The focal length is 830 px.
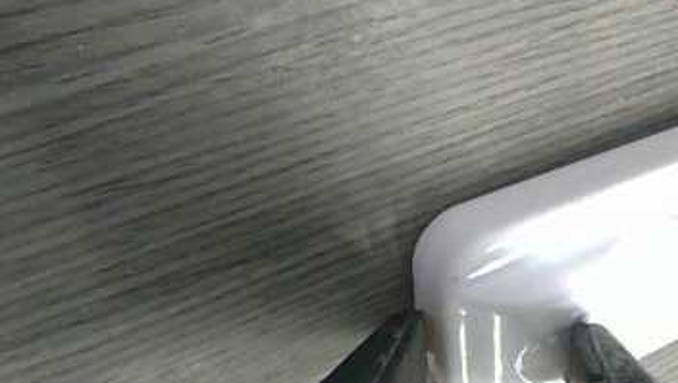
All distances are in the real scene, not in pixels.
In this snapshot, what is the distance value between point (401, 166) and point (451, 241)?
1.5 cm

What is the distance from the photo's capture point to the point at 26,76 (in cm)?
10.6

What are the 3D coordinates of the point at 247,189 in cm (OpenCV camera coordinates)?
(-1.2, 0.0, 12.6)

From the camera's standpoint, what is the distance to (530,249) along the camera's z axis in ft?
0.445

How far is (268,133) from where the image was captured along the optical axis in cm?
12.3

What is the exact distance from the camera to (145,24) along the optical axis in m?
0.108

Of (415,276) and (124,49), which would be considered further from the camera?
(415,276)

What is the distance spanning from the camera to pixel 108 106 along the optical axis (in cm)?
11.2

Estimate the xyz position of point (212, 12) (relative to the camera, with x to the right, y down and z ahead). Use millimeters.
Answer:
(-15, -22, 111)

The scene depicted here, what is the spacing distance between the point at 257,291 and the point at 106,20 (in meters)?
0.048

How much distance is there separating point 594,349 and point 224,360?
0.196 feet

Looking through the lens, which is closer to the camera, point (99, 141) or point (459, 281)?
point (99, 141)

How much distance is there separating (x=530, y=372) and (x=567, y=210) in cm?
3.1

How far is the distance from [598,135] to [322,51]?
6.1 cm

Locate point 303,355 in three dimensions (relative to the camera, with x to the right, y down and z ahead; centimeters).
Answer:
(-0.6, 2.8, 14.6)

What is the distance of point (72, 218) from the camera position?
11.7cm

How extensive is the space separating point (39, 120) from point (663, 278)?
106 millimetres

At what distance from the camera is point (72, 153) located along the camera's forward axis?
11.2cm

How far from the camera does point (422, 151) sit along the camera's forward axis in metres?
0.136

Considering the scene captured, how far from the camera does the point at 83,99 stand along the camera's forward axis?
0.110m
